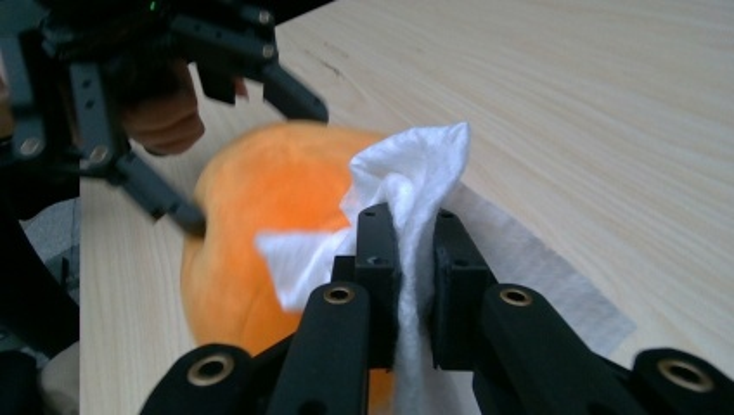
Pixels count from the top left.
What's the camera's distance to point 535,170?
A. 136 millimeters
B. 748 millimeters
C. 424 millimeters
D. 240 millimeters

D. 240 millimeters

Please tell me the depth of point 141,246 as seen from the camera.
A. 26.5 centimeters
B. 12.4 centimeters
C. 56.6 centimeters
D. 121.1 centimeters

A. 26.5 centimeters

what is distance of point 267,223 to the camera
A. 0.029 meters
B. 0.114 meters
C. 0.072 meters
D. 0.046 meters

B. 0.114 meters

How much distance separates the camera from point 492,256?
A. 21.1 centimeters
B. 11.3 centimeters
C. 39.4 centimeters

B. 11.3 centimeters

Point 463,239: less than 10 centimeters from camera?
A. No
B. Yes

B. Yes

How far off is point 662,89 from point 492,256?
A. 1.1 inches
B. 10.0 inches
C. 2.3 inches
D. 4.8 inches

B. 10.0 inches

